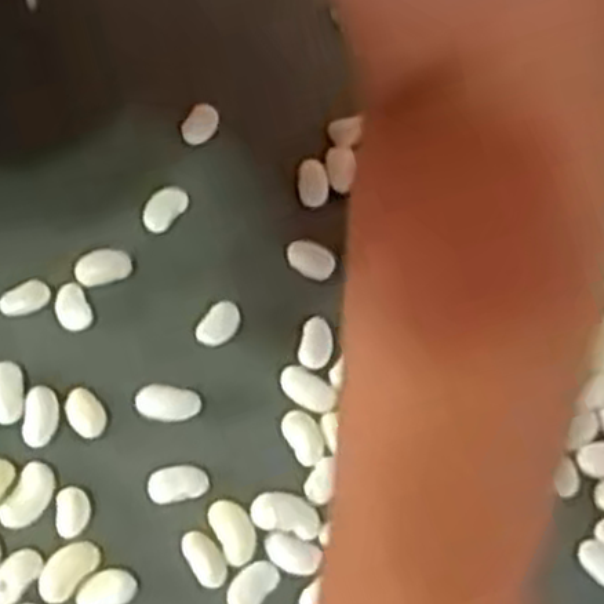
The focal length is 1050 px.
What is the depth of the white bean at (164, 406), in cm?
38.4
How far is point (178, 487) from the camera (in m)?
0.370
